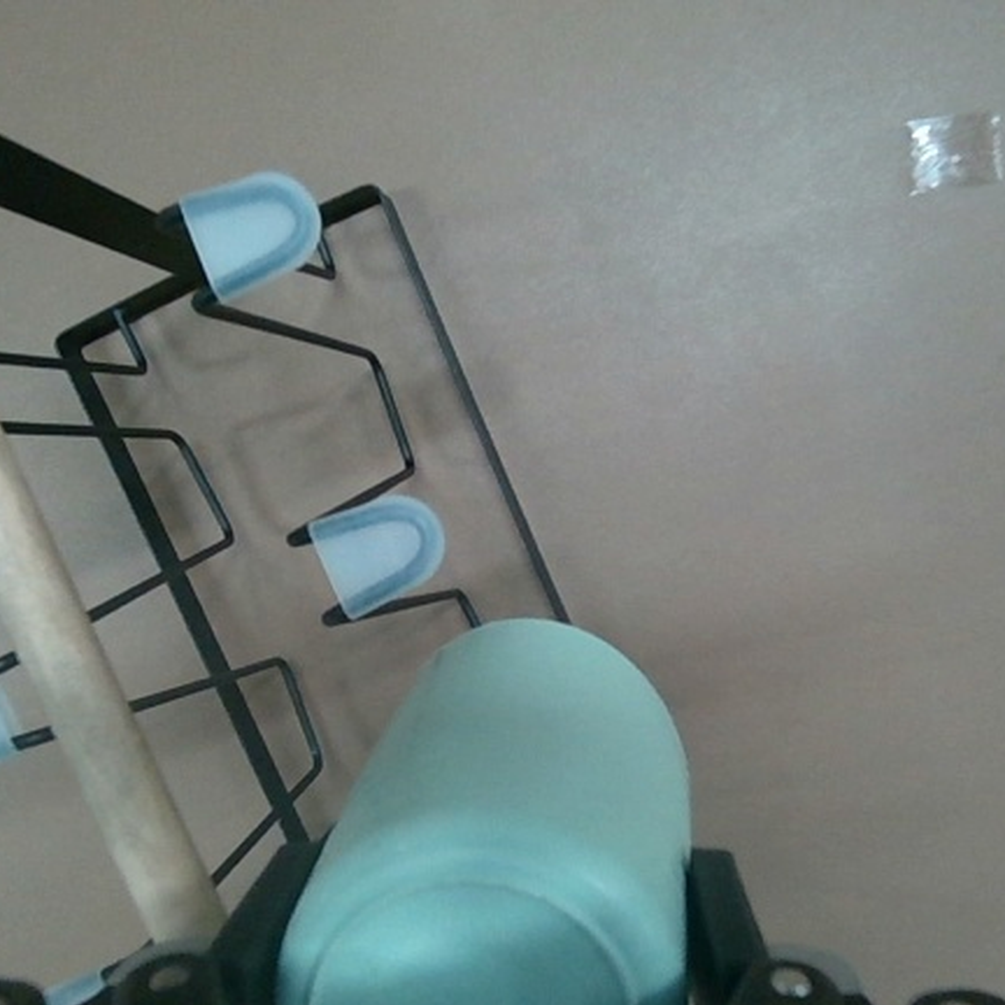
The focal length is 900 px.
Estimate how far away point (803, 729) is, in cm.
32.8
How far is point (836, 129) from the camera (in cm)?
30.0
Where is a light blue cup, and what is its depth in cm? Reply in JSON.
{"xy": [485, 943], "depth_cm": 11.5}
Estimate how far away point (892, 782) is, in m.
0.328
